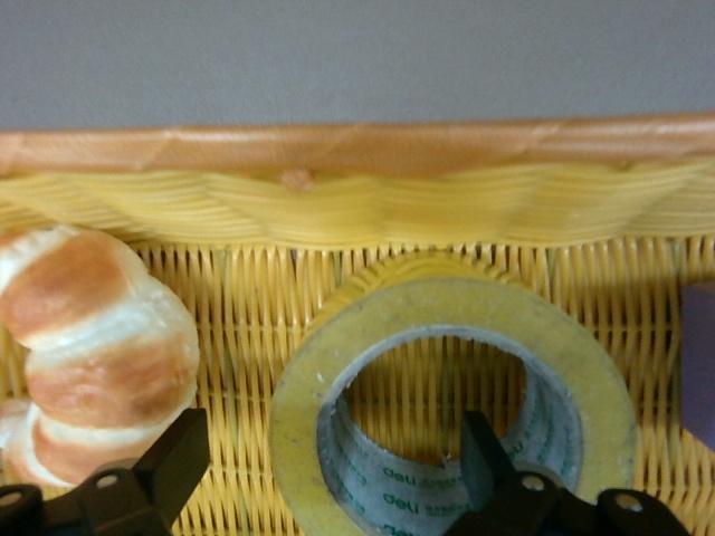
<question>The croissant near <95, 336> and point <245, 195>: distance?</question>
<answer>0.065 m</answer>
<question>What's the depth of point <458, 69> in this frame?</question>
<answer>0.160 m</answer>
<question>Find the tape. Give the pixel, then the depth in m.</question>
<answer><447, 307>, 0.122 m</answer>
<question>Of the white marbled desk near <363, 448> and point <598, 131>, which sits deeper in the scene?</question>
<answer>This photo doesn't show any white marbled desk.</answer>
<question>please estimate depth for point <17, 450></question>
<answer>0.157 m</answer>
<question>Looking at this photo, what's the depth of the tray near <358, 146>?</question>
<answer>0.106 m</answer>
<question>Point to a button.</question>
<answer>This photo doesn't show any button.</answer>
